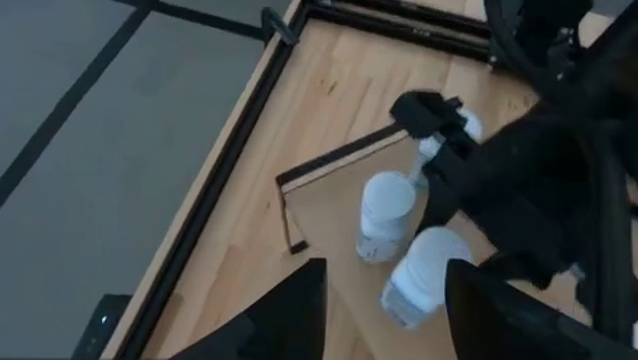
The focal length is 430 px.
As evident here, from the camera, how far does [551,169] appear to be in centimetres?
19.4

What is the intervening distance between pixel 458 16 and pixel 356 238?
20.05 inches

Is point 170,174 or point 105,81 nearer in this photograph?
point 170,174

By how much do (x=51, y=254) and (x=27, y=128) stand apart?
538mm

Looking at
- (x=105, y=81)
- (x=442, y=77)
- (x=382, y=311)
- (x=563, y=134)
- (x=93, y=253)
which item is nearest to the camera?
(x=563, y=134)

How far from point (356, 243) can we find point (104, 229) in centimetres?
130.7

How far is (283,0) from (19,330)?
5.260ft

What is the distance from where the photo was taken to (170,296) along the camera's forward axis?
0.507m

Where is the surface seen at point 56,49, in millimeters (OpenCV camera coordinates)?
(-1061, -524, 1862)

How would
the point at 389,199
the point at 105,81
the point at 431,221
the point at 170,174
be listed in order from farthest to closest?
1. the point at 105,81
2. the point at 170,174
3. the point at 389,199
4. the point at 431,221

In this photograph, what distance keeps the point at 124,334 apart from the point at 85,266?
1.061 meters

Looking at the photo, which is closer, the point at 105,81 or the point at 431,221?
the point at 431,221

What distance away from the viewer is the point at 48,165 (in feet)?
5.195

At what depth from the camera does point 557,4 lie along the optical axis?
0.567 m

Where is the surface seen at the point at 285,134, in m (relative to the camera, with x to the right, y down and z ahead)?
(-0.045, -0.063, 0.622)

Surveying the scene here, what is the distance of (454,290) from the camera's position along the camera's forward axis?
97 millimetres

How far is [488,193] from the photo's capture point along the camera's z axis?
7.97 inches

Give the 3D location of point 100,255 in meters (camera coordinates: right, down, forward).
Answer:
(-0.694, 0.244, 1.410)

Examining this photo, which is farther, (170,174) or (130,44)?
(130,44)

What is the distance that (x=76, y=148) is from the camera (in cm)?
161.8

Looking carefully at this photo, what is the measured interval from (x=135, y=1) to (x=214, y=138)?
84.5 cm

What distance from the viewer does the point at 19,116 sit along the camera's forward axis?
169.2 cm

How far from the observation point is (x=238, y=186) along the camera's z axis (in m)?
0.580
